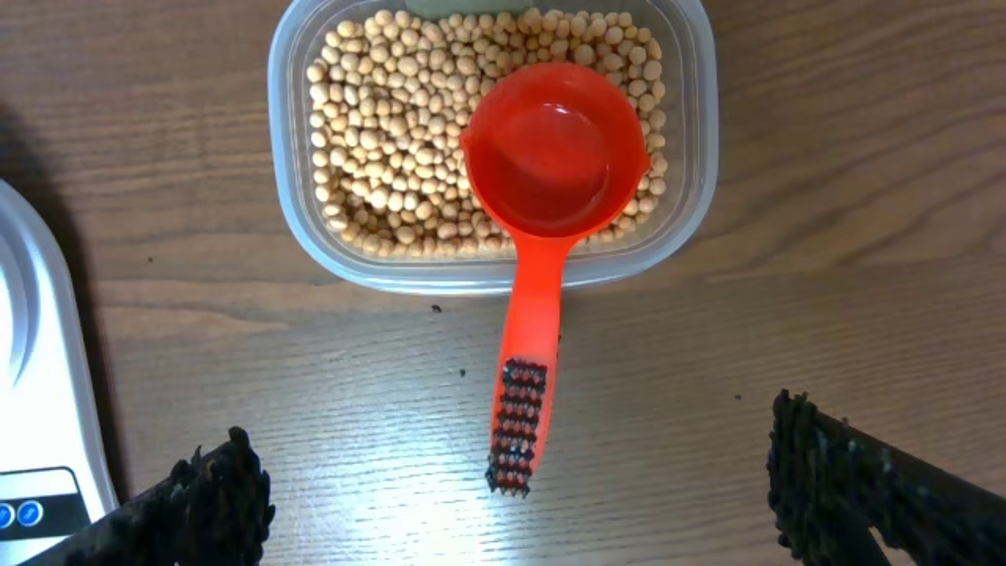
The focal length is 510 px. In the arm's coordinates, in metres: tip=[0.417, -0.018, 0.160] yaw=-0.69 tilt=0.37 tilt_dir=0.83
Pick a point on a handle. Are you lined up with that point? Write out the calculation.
Handle: at (528, 346)
Where the gripper would land: (494, 362)
Error right in the picture ≈ 0.013 m
Error up in the picture ≈ 0.006 m
Picture right, in the arm's axes = (cos(yaw), sin(yaw)) = (cos(-0.69), sin(-0.69)) = (0.771, -0.637)
Picture up, in the arm's axes = (-sin(yaw), cos(yaw)) = (0.637, 0.771)
Move = error right · picture right + error up · picture up = 0.013 · (0.771, -0.637) + 0.006 · (0.637, 0.771) = (0.014, -0.004) m
New position = tip + move = (0.417, -0.018) + (0.014, -0.004) = (0.431, -0.022) m
Length of the move = √(0.014² + (-0.004)²) = 0.015 m
Lined up (within 0.02 m)? 0.015 < 0.02, so yes
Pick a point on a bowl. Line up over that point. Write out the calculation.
Bowl: at (602, 261)
Where the gripper would land: (494, 362)
Error right in the picture ≈ 0.043 m
Error up in the picture ≈ 0.036 m
Picture right, in the arm's axes = (cos(yaw), sin(yaw)) = (cos(-0.69), sin(-0.69)) = (0.771, -0.637)
Picture up, in the arm's axes = (-sin(yaw), cos(yaw)) = (0.637, 0.771)
Move = error right · picture right + error up · picture up = 0.043 · (0.771, -0.637) + 0.036 · (0.637, 0.771) = (0.056, 0.000) m
New position = tip + move = (0.417, -0.018) + (0.056, 0.000) = (0.473, -0.018) m
Length of the move = √(0.056² + 0.000²) = 0.056 m
Already lined up (within 0.02 m)? 0.056 ≥ 0.02, so no
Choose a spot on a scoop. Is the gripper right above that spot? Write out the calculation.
Scoop: at (557, 162)
Where the gripper would land: (494, 362)
Error right in the picture ≈ 0.025 m
Error up in the picture ≈ 0.074 m
Picture right, in the arm's axes = (cos(yaw), sin(yaw)) = (cos(-0.69), sin(-0.69)) = (0.771, -0.637)
Picture up, in the arm's axes = (-sin(yaw), cos(yaw)) = (0.637, 0.771)
Move = error right · picture right + error up · picture up = 0.025 · (0.771, -0.637) + 0.074 · (0.637, 0.771) = (0.066, 0.041) m
New position = tip + move = (0.417, -0.018) + (0.066, 0.041) = (0.483, 0.023) m
Length of the move = √(0.066² + 0.041²) = 0.078 m
Lined up (within 0.02 m)? 0.078 ≥ 0.02, so no
